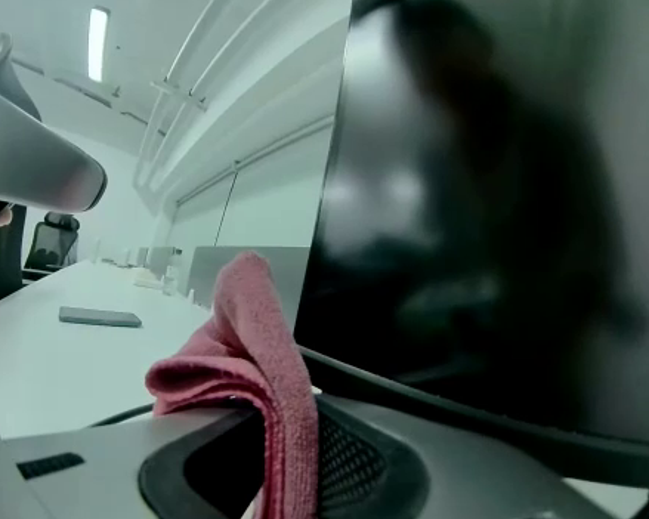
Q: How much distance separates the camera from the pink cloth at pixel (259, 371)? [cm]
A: 8.2 centimetres
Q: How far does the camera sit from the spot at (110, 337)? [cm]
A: 26.6 centimetres
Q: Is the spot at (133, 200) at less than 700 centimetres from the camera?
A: Yep
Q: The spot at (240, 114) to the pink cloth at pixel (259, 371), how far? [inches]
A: 67.0 inches
